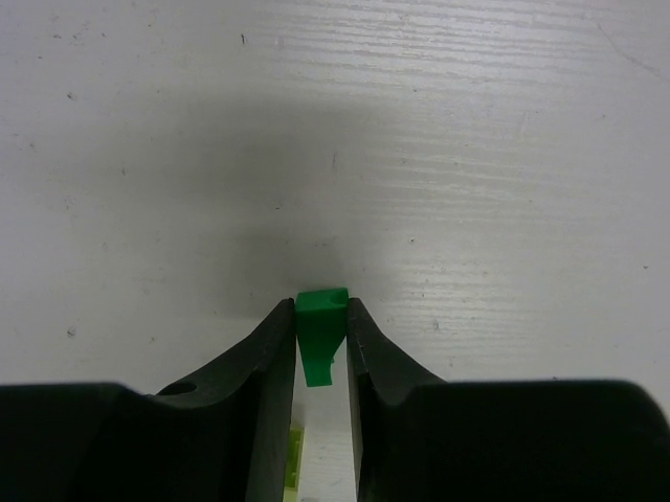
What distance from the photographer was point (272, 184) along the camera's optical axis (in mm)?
144

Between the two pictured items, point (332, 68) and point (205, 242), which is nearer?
point (332, 68)

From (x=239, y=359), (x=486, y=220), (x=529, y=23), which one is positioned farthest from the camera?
(x=486, y=220)

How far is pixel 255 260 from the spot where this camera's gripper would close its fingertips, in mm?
30

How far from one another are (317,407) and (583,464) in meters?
0.157

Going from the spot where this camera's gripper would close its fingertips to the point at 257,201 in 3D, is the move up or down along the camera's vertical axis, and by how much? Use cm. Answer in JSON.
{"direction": "up", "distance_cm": 3.8}

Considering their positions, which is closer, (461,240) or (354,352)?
(354,352)

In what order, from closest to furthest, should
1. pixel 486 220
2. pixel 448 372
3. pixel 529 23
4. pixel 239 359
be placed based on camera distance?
pixel 239 359 < pixel 529 23 < pixel 486 220 < pixel 448 372

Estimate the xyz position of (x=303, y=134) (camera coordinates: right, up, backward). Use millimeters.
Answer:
(-11, 40, -138)

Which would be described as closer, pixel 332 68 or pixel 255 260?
pixel 332 68

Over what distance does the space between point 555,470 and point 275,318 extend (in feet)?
0.323

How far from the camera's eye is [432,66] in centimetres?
13.0

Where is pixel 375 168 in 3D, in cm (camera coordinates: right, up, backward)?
(1.3, 2.9, -14.2)

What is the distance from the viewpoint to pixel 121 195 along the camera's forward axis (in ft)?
0.476

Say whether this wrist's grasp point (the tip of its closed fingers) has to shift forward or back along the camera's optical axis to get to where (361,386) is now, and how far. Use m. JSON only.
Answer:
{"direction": "back", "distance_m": 0.070}

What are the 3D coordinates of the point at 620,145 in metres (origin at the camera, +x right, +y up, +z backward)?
(0.096, 0.037, -0.138)

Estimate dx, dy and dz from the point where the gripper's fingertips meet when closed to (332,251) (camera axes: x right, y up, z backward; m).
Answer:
(0.003, 0.020, -0.003)

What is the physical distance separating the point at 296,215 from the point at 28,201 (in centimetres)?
9.6

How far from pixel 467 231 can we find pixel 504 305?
0.035 meters

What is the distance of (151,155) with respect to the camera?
0.140 metres

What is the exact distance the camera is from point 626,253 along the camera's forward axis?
0.497ft

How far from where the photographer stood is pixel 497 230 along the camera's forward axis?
0.488 ft

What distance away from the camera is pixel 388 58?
130mm

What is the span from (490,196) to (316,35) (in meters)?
0.079

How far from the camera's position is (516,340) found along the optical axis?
0.165m

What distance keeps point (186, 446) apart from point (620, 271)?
0.536 feet

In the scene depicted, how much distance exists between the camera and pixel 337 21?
0.414 ft
